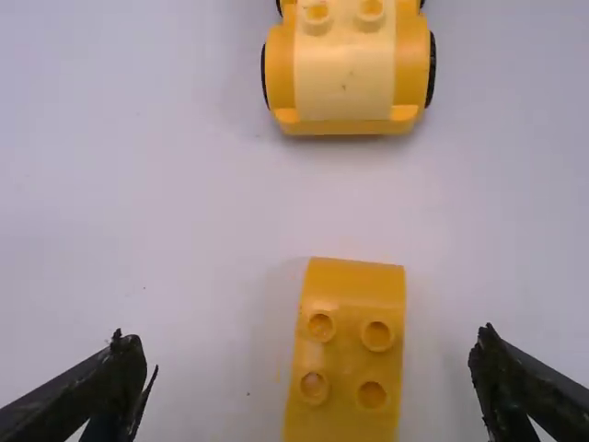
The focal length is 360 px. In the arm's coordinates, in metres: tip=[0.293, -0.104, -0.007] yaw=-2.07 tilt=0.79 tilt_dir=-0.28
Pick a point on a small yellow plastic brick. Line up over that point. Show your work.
Small yellow plastic brick: pixel (345, 354)
Spot straight below the gripper: (310, 353)
Offset right in the picture ≈ 0.009 m
Offset up in the picture ≈ -0.001 m
Picture right, in the arm's axes = (cos(yaw), sin(yaw)) = (cos(-2.07), sin(-2.07)) = (-0.479, -0.878)
Picture up, in the arm's axes = (-sin(yaw), cos(yaw)) = (0.878, -0.479)
Move = offset right × picture right + offset up × picture up = 0.009 × (-0.479, -0.878) + (-0.001) × (0.878, -0.479) = (-0.005, -0.007) m
New position = tip + move = (0.293, -0.104) + (-0.005, -0.007) = (0.288, -0.111) m
Distance to move = √((-0.005)² + (-0.007)²) = 0.009 m
Lined up to begin with (within 0.02 m)? 0.009 < 0.02, so yes
